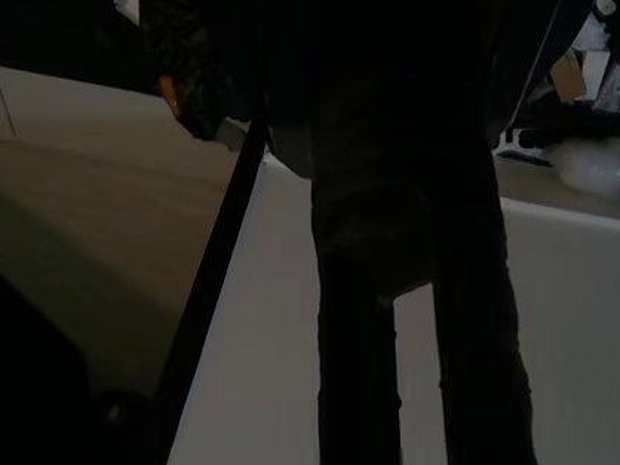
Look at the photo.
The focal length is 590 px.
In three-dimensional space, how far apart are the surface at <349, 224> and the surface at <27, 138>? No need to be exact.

73 centimeters

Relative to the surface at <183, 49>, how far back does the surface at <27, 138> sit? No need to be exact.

24 centimeters

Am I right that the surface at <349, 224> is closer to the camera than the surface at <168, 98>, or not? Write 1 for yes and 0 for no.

1

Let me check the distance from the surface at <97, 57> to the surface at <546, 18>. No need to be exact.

60 centimeters

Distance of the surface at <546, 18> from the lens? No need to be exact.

7 centimeters

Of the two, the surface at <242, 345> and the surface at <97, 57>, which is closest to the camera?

the surface at <242, 345>

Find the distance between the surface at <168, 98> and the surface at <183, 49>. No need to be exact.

4 centimeters

